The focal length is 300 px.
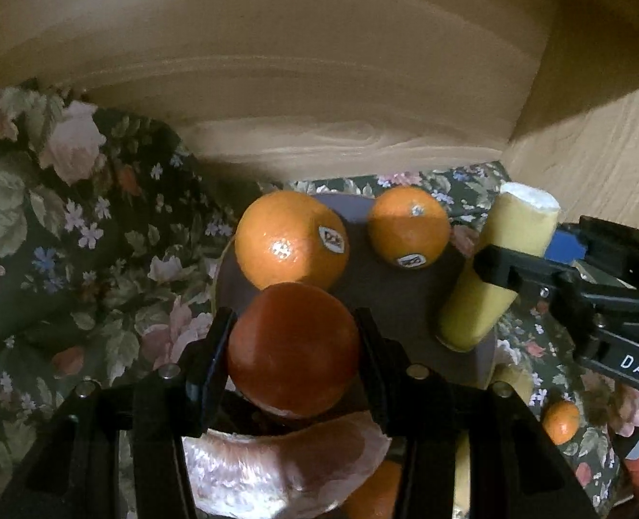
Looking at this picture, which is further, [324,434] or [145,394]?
[324,434]

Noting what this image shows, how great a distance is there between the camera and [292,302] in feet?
0.309

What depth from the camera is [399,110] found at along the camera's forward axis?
0.880 feet

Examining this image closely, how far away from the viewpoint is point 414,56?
224mm

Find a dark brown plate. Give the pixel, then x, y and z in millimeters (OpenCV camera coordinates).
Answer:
(396,295), at (54, 26, 203)

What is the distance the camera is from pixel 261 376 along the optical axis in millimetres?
82

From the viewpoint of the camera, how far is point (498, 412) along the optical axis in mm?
59

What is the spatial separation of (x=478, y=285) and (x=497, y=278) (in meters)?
0.026

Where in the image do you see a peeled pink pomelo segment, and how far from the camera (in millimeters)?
[280, 468], 100 millimeters

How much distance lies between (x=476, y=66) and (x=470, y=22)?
0.057 m

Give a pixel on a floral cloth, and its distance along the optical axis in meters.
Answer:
(55, 242), 0.104 meters

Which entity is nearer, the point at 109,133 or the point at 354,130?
the point at 109,133

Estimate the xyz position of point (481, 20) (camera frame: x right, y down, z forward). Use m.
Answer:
(0.183, -0.248, 0.201)

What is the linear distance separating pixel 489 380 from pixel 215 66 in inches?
11.34

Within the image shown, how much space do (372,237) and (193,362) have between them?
6.19 inches

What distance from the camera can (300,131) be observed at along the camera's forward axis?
0.815 ft

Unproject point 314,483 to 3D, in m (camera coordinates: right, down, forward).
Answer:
(0.000, 0.092, 0.096)

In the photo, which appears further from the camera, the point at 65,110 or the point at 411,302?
the point at 411,302

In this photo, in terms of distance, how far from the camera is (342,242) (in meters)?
0.162

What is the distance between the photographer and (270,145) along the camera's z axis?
0.248 meters
